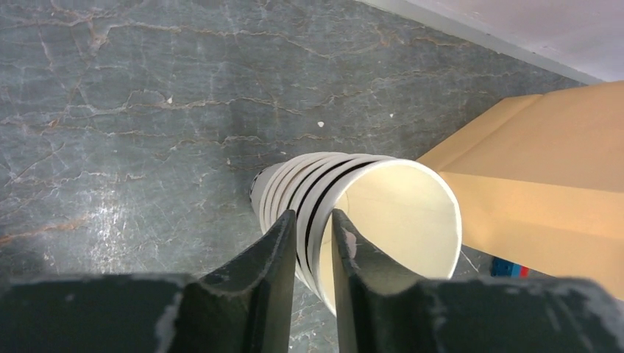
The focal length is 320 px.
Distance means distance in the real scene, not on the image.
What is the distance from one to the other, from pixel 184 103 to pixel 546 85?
1.808ft

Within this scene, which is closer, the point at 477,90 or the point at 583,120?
the point at 583,120

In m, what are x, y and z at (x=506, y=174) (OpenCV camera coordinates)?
(0.177, -0.003, 0.294)

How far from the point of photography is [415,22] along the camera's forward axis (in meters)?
0.404

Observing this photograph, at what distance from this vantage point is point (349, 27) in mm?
368

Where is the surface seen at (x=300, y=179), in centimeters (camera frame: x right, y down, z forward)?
(-1.0, 0.1, 19.7)

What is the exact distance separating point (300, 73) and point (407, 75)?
14.6 cm

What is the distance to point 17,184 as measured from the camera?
0.858 ft

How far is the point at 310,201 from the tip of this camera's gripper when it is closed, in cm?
1.8

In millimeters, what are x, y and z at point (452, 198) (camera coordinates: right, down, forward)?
(76, 12, 177)

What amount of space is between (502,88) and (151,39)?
47.1 centimetres

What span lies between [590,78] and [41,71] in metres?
0.787

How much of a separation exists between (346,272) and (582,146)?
0.301m

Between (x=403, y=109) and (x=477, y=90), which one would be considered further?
(x=477, y=90)

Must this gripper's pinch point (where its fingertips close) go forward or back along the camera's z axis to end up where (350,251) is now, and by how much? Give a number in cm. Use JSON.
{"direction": "back", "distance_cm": 5.6}

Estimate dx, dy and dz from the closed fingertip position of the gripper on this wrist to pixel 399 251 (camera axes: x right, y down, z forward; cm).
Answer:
(5.5, 3.0, 5.7)

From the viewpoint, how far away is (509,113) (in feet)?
1.365

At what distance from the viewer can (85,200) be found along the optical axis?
0.923 feet

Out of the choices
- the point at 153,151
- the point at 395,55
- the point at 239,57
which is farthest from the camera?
the point at 395,55

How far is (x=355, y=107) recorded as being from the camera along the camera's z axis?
14.94 inches

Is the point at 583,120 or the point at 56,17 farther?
the point at 583,120

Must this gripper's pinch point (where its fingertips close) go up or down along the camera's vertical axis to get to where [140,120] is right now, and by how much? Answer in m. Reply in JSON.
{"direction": "up", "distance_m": 0.072}

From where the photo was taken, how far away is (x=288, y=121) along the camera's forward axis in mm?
349

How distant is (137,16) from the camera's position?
285 millimetres

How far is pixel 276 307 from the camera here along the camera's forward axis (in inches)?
3.34

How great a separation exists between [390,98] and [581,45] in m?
0.336

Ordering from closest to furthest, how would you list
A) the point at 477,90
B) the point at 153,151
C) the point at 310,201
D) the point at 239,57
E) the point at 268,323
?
the point at 268,323, the point at 310,201, the point at 153,151, the point at 239,57, the point at 477,90
